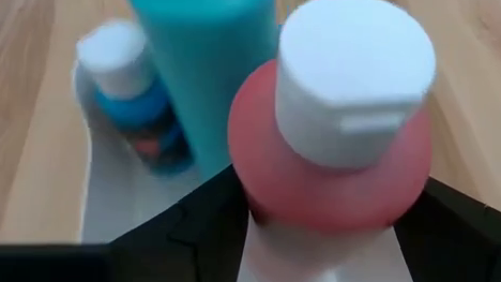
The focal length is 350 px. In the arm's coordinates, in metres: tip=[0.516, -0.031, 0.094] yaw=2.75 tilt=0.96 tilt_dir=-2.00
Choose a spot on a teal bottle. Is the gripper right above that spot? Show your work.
Teal bottle: pixel (208, 18)
Going straight down, the gripper lands at: (319, 175)
Offset right in the picture ≈ -0.035 m
Offset up in the picture ≈ 0.031 m
Picture right, in the arm's axes = (cos(yaw), sin(yaw)) = (cos(2.75), sin(2.75)) = (-0.924, 0.382)
Picture up, in the arm's axes = (-sin(yaw), cos(yaw)) = (-0.382, -0.924)
Move = offset right · picture right + offset up · picture up = -0.035 · (-0.924, 0.382) + 0.031 · (-0.382, -0.924) = (0.020, -0.042) m
Goal = tip + move = (0.516, -0.031) + (0.020, -0.042) = (0.536, -0.073) m
Distance to move = √(0.020² + (-0.042)²) = 0.047 m
Lined up (within 0.02 m)? 0.047 ≥ 0.02, so no
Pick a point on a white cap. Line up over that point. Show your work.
White cap: pixel (335, 153)
Going straight down, the gripper lands at: (319, 175)
Offset right in the picture ≈ -0.004 m
Offset up in the picture ≈ -0.017 m (measured in the arm's xy plane; from this camera angle, the point appears above the landing spot)
Picture right, in the arm's axes = (cos(yaw), sin(yaw)) = (cos(2.75), sin(2.75)) = (-0.924, 0.382)
Picture up, in the arm's axes = (-sin(yaw), cos(yaw)) = (-0.382, -0.924)
Move = offset right · picture right + offset up · picture up = -0.004 · (-0.924, 0.382) + (-0.017) · (-0.382, -0.924) = (0.010, 0.014) m
Goal = tip + move = (0.516, -0.031) + (0.010, 0.014) = (0.526, -0.017) m
Distance to move = √(0.010² + 0.014²) = 0.017 m
Already lined up (within 0.02 m)? 0.017 < 0.02, so yes
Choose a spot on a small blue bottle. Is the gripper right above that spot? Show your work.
Small blue bottle: pixel (132, 98)
Going straight down, the gripper lands at: (319, 175)
Offset right in the picture ≈ -0.077 m
Offset up in the picture ≈ 0.045 m
Picture right, in the arm's axes = (cos(yaw), sin(yaw)) = (cos(2.75), sin(2.75)) = (-0.924, 0.382)
Picture up, in the arm's axes = (-sin(yaw), cos(yaw)) = (-0.382, -0.924)
Move = offset right · picture right + offset up · picture up = -0.077 · (-0.924, 0.382) + 0.045 · (-0.382, -0.924) = (0.054, -0.071) m
Goal = tip + move = (0.516, -0.031) + (0.054, -0.071) = (0.570, -0.102) m
Distance to move = √(0.054² + (-0.071)²) = 0.089 m
Lined up (within 0.02 m)? 0.089 ≥ 0.02, so no
